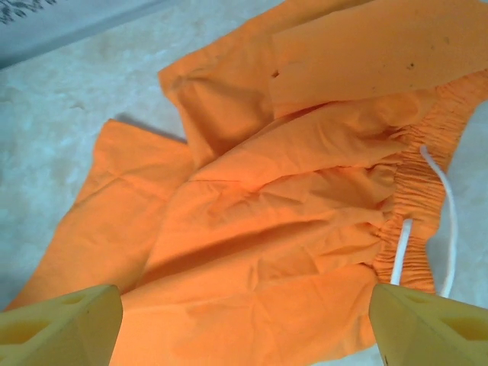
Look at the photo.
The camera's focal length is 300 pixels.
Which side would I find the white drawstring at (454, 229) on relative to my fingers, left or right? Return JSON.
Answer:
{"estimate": "right"}
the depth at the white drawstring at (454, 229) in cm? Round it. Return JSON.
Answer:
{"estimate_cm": 25}
